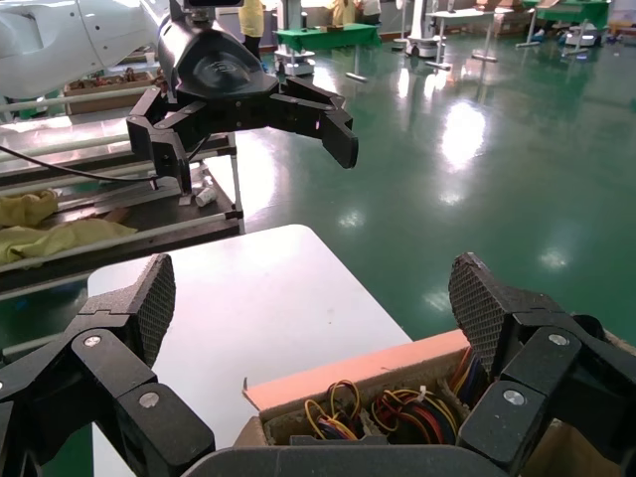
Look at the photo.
As far as I can tell, the surface at <395, 24> is 606 cm from the camera.
Looking through the camera, the surface at <610, 155> is about 349 cm away.
The surface at <431, 275> lies at roughly 227 cm from the camera.
The surface at <156, 426> lies at a distance from the surface at <606, 317> of about 237 cm.
The camera's distance to the surface at <100, 213> comes out to 182 cm.
The distance between the lens and the surface at <266, 306> is 92 cm.
Along the camera's viewing axis, the surface at <606, 317> is 202 cm out.
